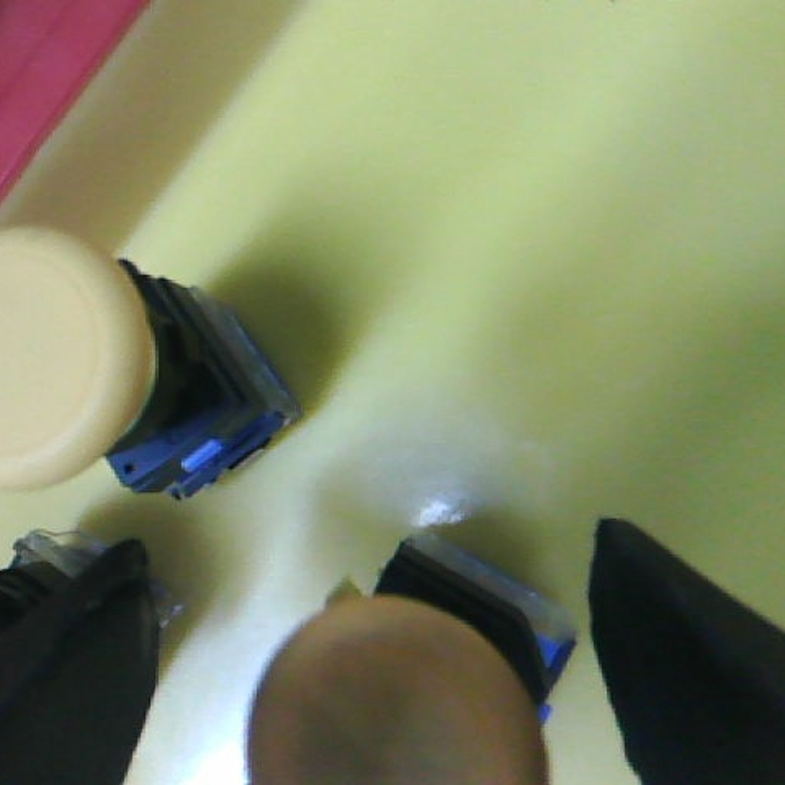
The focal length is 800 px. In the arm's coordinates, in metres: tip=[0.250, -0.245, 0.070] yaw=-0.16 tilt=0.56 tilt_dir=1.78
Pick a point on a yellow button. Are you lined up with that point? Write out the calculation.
Yellow button: at (401, 695)
Spot straight below the gripper: (383, 594)
Error right in the picture: about 0.007 m
Error up in the picture: about -0.010 m
Picture right, in the arm's axes = (cos(yaw), sin(yaw)) = (cos(-0.16), sin(-0.16)) = (0.987, -0.159)
Picture up, in the arm's axes = (-sin(yaw), cos(yaw)) = (0.159, 0.987)
Move = error right * picture right + error up * picture up = 0.007 * (0.987, -0.159) + (-0.010) * (0.159, 0.987) = (0.005, -0.011) m
Goal = tip + move = (0.250, -0.245) + (0.005, -0.011) = (0.255, -0.256) m
Distance to move = sqrt(0.005^2 + (-0.011)^2) = 0.012 m
Lined up (within 0.02 m)? 0.012 < 0.02, so yes
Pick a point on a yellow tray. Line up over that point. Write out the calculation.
Yellow tray: at (630, 229)
Spot straight below the gripper: (383, 594)
Error right in the picture: about 0.043 m
Error up in the picture: about 0.070 m
Picture right, in the arm's axes = (cos(yaw), sin(yaw)) = (cos(-0.16), sin(-0.16)) = (0.987, -0.159)
Picture up, in the arm's axes = (-sin(yaw), cos(yaw)) = (0.159, 0.987)
Move = error right * picture right + error up * picture up = 0.043 * (0.987, -0.159) + 0.070 * (0.159, 0.987) = (0.054, 0.062) m
Goal = tip + move = (0.250, -0.245) + (0.054, 0.062) = (0.304, -0.183) m
Distance to move = sqrt(0.054^2 + 0.062^2) = 0.082 m
Lined up to begin with (within 0.02 m)? 0.082 >= 0.02, so no
